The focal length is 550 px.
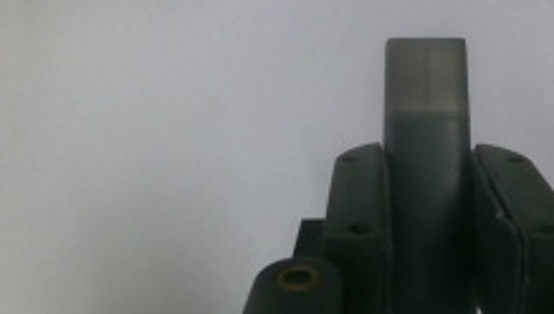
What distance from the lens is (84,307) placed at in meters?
0.20

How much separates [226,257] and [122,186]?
2.00 inches

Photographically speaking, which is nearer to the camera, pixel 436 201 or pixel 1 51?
pixel 436 201

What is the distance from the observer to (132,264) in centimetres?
19.9

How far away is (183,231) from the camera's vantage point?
200 millimetres

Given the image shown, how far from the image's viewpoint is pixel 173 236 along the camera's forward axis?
0.656ft

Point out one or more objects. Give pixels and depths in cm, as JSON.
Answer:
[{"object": "small dark block", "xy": [426, 186], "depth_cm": 9.5}]

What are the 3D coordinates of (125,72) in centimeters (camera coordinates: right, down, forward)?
(-6.0, -3.5, 24.0)

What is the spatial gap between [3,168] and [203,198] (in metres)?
0.08

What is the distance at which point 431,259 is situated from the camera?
9.2cm

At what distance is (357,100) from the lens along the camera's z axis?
0.21m

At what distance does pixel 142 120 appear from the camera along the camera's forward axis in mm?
226

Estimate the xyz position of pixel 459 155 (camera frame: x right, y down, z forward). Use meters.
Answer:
(0.033, 0.000, 0.095)

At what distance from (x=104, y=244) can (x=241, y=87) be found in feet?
0.25

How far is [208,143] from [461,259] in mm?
137

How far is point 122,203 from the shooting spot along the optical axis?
0.693 ft

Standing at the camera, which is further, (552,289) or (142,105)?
(142,105)

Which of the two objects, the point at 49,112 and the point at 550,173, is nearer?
the point at 550,173
